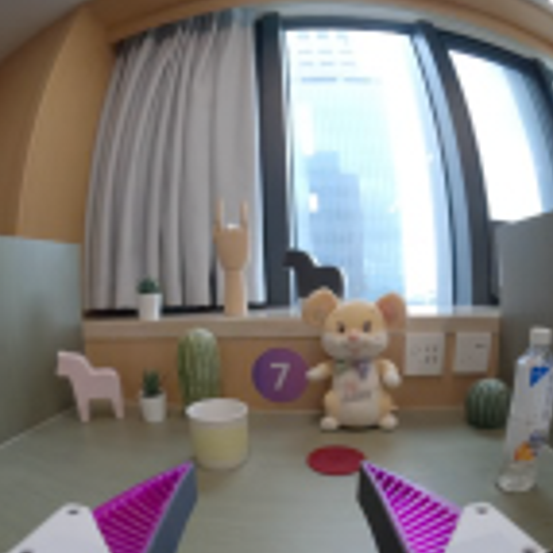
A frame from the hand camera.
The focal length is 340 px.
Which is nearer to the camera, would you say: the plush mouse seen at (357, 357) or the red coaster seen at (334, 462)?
The red coaster, I think.
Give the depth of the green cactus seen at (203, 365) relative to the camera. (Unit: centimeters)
Its depth is about 61.2 centimeters.
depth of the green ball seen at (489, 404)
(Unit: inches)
I'd say 19.2 inches.
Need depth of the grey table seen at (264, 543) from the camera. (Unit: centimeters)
26.4 centimeters from the camera.
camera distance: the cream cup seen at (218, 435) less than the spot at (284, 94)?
yes
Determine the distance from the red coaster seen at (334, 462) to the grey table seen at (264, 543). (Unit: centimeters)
20.0 centimeters
